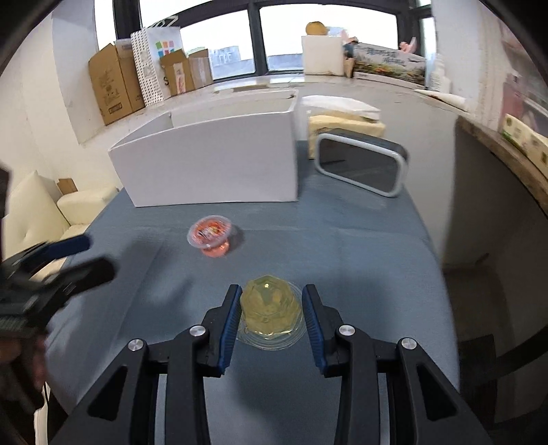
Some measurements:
Operator: Range to pixel 395,294?
Robot: 16.7cm.
Operator: Range to pixel 290,417?
Robot: 11.0cm.
Operator: Range to pixel 164,100?
Robot: 64.5cm.
Operator: Range to pixel 213,381?
Robot: 13.4cm.
